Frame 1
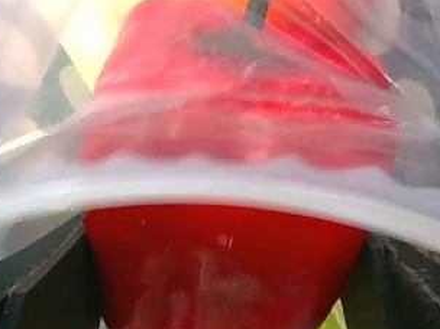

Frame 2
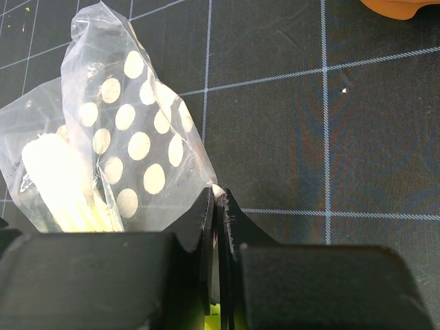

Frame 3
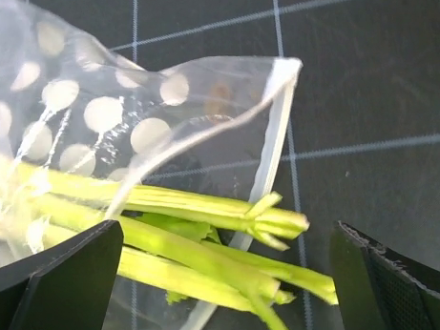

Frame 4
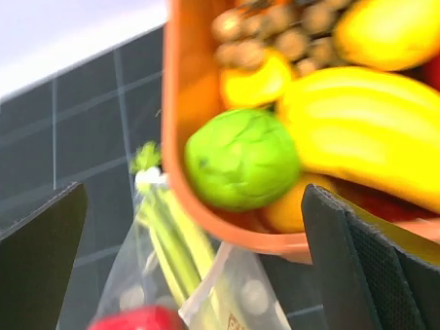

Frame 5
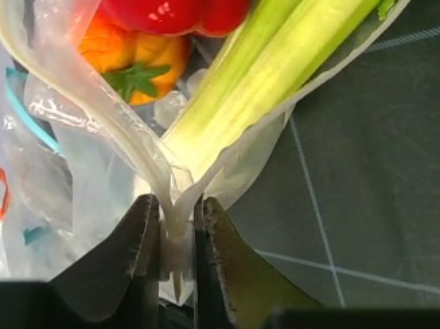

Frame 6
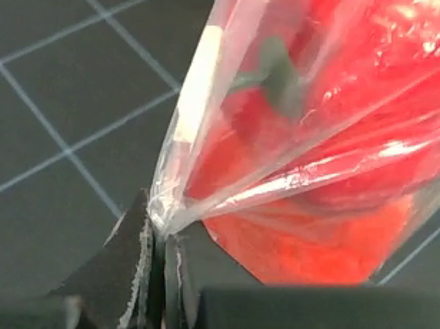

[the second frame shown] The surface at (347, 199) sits 183 millimetres from the camera.
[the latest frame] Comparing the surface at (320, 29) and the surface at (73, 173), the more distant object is the surface at (73, 173).
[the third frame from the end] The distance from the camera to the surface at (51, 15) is 495 millimetres.
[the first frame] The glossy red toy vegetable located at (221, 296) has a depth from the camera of 112 millimetres.
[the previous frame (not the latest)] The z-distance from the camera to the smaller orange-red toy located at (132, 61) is 265 millimetres.
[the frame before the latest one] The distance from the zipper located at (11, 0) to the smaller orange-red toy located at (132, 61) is 103 millimetres.
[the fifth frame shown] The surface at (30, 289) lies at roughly 37 millimetres from the camera.
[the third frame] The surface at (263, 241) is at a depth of 213 millimetres.
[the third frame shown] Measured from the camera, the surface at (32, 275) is 88 millimetres away.
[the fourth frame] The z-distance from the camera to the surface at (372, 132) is 254 millimetres.
